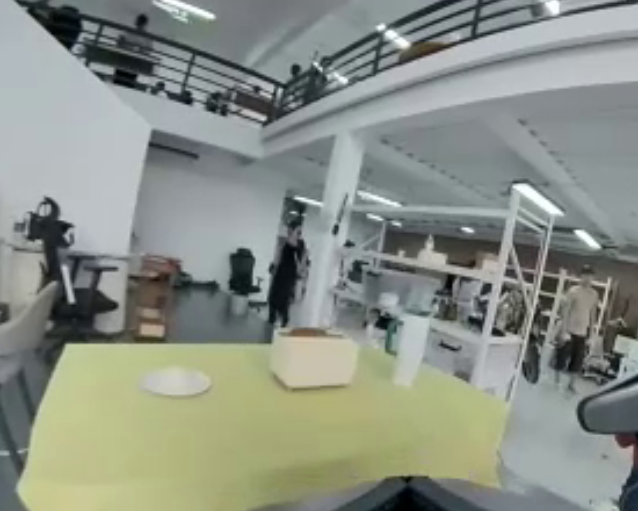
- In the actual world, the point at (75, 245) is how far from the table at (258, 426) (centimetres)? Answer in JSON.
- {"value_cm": 358.1}
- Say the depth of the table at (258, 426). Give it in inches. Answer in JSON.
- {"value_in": 26.4}
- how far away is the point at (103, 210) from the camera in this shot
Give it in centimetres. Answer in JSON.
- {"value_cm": 348.3}
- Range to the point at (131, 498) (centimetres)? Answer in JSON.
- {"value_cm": 43.4}
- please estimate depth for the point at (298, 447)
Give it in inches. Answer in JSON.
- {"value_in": 24.0}
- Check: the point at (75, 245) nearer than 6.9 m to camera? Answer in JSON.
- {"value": true}
